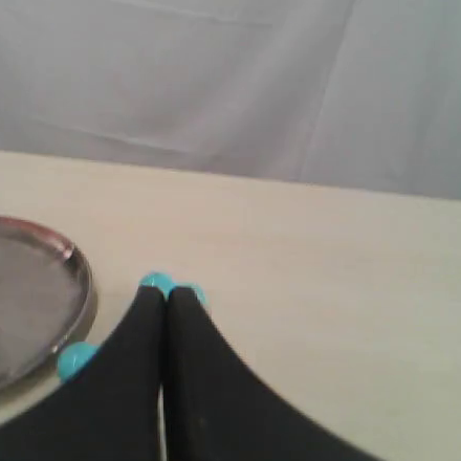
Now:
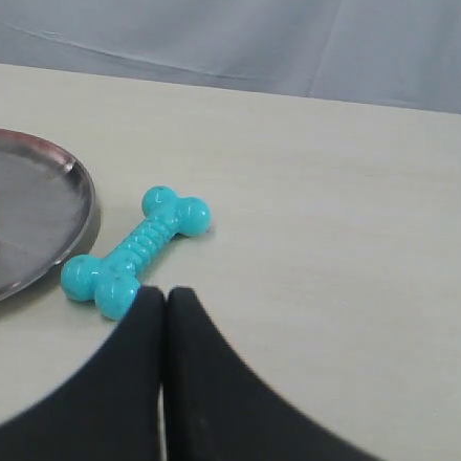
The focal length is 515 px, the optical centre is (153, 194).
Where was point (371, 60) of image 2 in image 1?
[357, 145]
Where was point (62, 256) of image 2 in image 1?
[59, 343]
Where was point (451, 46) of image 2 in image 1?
[433, 132]
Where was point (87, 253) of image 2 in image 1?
[84, 339]
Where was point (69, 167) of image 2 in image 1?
[69, 253]
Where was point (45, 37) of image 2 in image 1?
[47, 124]
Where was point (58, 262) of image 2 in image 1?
[55, 350]
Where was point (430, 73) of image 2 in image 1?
[415, 157]
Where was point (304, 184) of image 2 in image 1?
[296, 268]
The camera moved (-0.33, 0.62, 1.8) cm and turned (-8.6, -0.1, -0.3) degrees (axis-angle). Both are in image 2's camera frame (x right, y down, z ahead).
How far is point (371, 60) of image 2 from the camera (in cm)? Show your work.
In image 1: (357, 145)
Lens distortion: small
With the camera's turn undone = (357, 145) rotated by (8.6, 0.1, 0.3) degrees = (364, 66)
Parallax in x = 364 − 371 = -7 px, too small to triangulate
Depth ≈ 96.9 cm
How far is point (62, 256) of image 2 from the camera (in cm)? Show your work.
In image 1: (59, 343)
Lens distortion: small
With the camera's turn undone = (59, 343) rotated by (8.6, 0.1, 0.3) degrees = (62, 262)
Parallax in y = 262 − 256 = 6 px, too small to triangulate
Depth ≈ 37.9 cm
